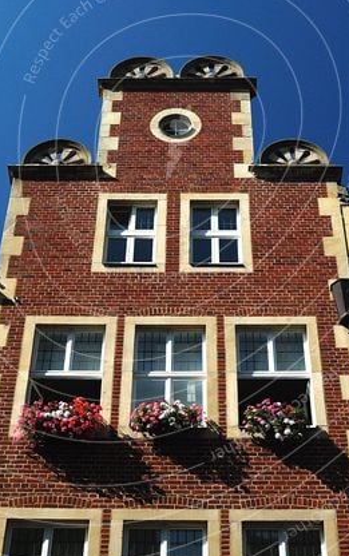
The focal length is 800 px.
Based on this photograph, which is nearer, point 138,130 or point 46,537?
point 46,537

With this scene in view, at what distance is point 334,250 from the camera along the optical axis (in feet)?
54.4

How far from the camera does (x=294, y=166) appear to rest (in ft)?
58.5

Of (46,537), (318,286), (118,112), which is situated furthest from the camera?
(118,112)

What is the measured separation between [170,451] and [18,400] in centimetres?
287

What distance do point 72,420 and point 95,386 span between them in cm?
114

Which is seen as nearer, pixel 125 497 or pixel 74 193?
pixel 125 497

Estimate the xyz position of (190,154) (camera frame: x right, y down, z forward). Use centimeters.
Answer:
(37, -284, 1827)

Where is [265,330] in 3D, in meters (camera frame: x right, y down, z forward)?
(1.75, 1.00, 15.67)

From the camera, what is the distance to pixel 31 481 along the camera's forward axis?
1392cm

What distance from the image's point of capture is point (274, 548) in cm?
1348

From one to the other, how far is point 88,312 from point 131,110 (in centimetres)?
589

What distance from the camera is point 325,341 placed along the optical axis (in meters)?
15.3

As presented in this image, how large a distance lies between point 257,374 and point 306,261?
109 inches

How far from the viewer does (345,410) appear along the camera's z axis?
571 inches

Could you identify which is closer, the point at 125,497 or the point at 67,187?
the point at 125,497

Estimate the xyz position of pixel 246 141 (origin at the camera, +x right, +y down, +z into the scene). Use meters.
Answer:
(1.68, -3.19, 18.47)

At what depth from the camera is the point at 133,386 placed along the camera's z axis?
15.0m

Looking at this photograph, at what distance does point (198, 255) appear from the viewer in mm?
16850

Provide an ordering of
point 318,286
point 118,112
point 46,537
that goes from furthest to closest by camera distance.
point 118,112
point 318,286
point 46,537

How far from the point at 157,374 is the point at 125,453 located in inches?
64.6

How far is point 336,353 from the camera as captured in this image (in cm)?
1515

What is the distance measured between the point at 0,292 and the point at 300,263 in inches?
238
